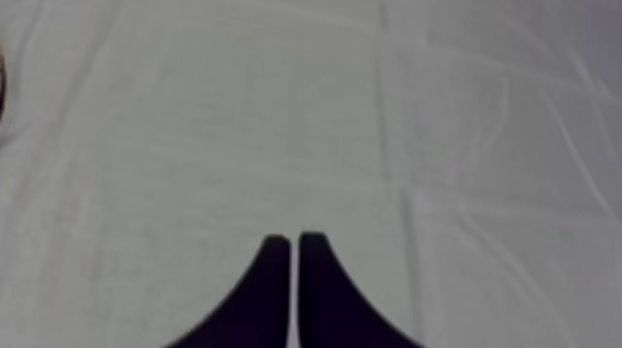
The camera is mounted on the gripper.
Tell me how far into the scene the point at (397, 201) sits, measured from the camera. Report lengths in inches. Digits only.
13.8
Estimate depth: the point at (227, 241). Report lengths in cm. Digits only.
30.1
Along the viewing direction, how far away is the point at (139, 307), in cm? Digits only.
26.3
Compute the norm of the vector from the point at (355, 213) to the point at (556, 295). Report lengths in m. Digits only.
0.149
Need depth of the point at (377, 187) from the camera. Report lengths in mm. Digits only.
355
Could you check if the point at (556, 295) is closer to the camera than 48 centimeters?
Yes
